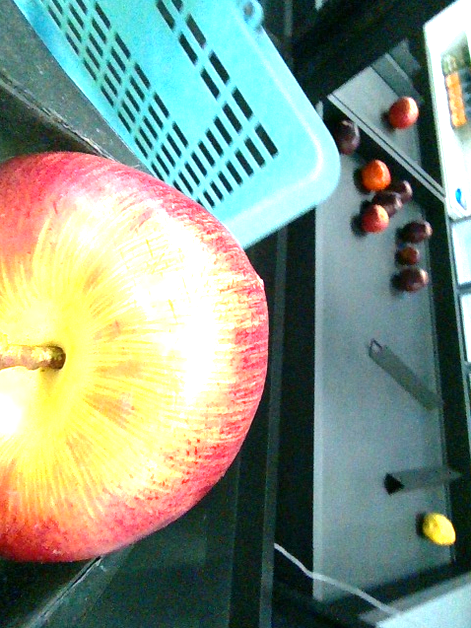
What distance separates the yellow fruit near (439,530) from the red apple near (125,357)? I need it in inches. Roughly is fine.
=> About 47 inches.
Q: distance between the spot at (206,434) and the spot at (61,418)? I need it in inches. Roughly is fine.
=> About 1 inch.
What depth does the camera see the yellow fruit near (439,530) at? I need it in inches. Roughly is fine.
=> About 39 inches.
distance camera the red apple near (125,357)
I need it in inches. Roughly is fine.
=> About 2 inches.
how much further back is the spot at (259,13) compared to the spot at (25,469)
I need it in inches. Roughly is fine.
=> About 8 inches.
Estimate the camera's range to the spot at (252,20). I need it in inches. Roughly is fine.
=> About 10 inches.
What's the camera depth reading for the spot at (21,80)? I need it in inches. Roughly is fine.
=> About 2 inches.
